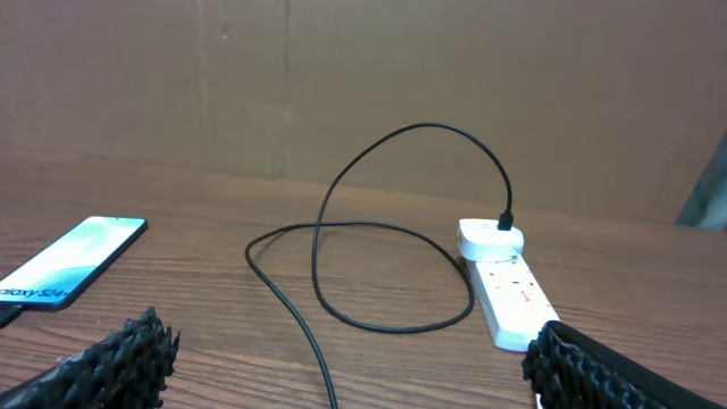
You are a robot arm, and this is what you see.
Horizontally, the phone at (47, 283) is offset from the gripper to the left.
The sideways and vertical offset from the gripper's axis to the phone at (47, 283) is 30 cm left and 14 cm down.
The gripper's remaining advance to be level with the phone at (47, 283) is 21 cm.
